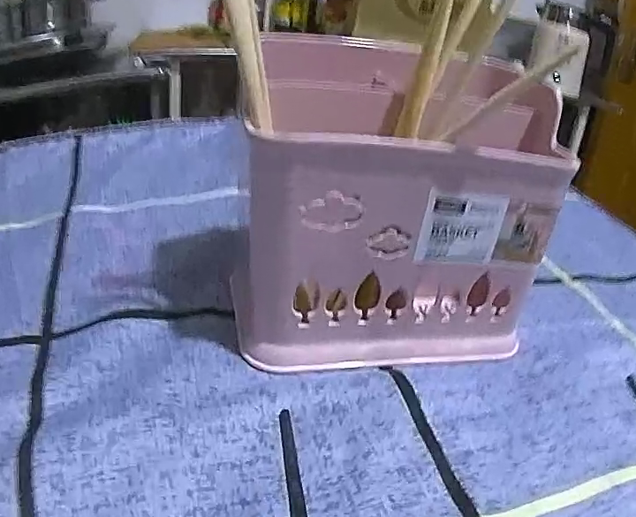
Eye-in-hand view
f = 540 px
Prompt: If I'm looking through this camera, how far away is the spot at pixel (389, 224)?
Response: 224 millimeters

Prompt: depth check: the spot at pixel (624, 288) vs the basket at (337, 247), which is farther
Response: the spot at pixel (624, 288)

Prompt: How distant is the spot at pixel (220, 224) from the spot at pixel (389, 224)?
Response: 174 millimeters

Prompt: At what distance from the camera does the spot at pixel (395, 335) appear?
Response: 256 millimeters

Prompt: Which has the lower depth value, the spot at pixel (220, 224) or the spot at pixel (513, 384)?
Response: the spot at pixel (513, 384)

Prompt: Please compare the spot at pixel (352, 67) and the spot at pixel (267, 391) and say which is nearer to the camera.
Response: the spot at pixel (267, 391)

